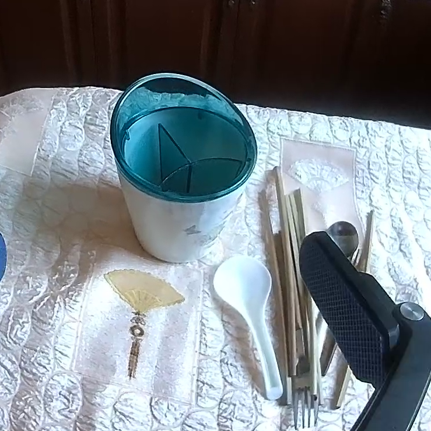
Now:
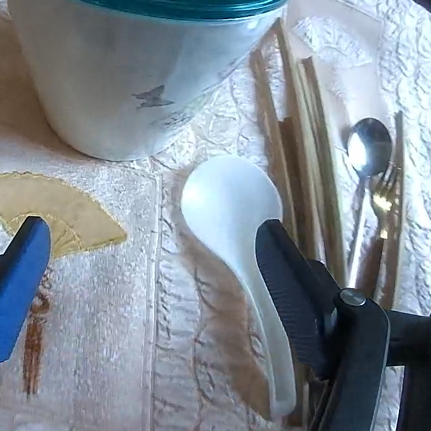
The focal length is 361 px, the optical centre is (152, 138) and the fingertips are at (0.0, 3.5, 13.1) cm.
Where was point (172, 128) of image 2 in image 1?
[207, 243]
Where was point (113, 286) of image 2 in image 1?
[177, 324]
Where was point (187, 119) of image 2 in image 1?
[216, 238]
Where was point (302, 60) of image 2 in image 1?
[293, 191]
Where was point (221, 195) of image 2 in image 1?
[237, 278]
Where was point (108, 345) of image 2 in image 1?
[174, 352]
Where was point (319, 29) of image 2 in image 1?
[306, 167]
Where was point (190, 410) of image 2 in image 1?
[218, 389]
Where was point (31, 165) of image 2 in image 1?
[133, 266]
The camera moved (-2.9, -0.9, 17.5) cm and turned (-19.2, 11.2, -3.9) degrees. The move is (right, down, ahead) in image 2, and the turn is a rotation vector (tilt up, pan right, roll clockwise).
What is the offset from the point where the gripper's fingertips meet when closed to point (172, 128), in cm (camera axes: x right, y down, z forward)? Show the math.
In image 1: (207, 243)
Lens distortion: small
With the camera's turn undone = (207, 243) rotated by (19.2, -11.2, 3.9) degrees = (132, 119)
Shift in x = 132 - 172 = -40 px
Pixels from centre = 132 - 152 = -20 px
Depth = (focal length * move right - pixels from centre * move ahead) / shift = (361 * (-2.9) - (-20) * 17.5) / (-40) = (-1046.9 - (-350)) / (-40) = -696.9 / (-40) = 17.4 cm
Right of the camera = (x - centre x) * depth / focal length = (172 - 152) * 17.4 / 361 = 1.0 cm
Down from the camera = (y - centre y) * depth / focal length = (128 - 138) * 17.4 / 361 = -0.5 cm
From the fingertips = (right, down, depth) - fingertips = (1.0, -0.5, 17.4) - (0.0, 3.5, 13.1) = (1.0, -4.0, 4.3) cm
If I closed now, would that point be between the fingertips? no
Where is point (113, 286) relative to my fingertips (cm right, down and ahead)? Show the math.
In image 1: (177, 324)
Lens distortion: too large to triangulate
Depth by eye ≈ 16.2 cm
Right of the camera ≈ -1.9 cm
Down from the camera ≈ 7.1 cm
From the fingertips = (right, down, depth) - fingertips = (-1.9, 7.1, 16.2) - (0.0, 3.5, 13.1) = (-1.9, 3.6, 3.1) cm
If I closed now, would that point be between the fingertips? no
